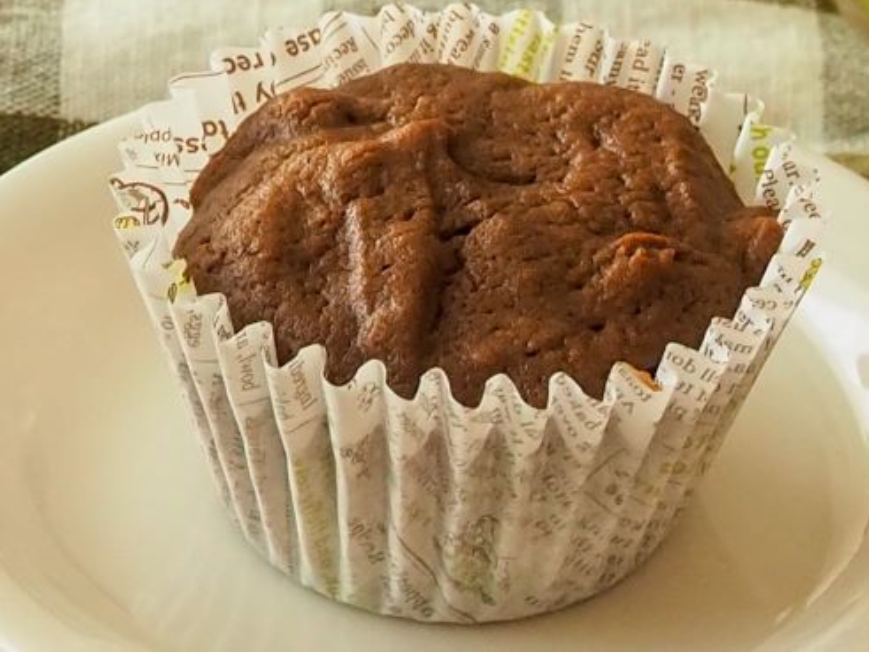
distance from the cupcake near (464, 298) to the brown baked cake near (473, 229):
0.9 centimeters
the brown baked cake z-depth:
27.3 centimeters
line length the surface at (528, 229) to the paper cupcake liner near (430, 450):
2.6 centimeters
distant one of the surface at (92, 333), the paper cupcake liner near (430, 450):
The surface at (92, 333)
